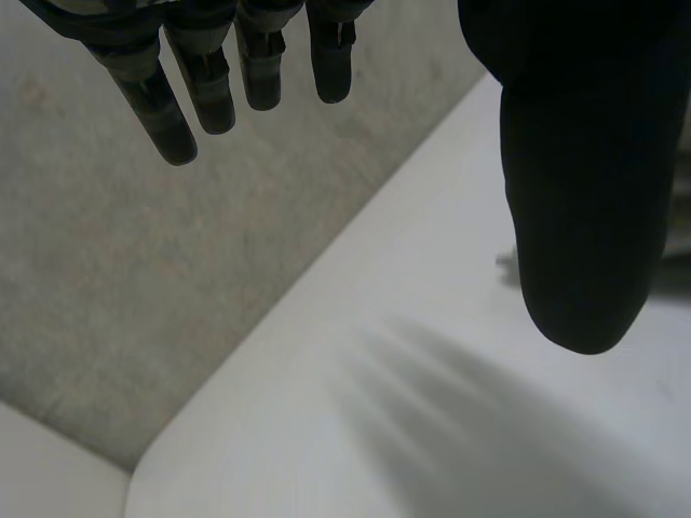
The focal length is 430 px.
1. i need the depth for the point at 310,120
63.9 cm
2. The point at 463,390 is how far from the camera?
28.7 cm
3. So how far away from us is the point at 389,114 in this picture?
68.5 cm
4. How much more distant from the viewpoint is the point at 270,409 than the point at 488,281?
9.1 cm
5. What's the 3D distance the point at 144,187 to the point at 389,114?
38.6 cm
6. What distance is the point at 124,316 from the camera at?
58.4 cm
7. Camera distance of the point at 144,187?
57.0 cm
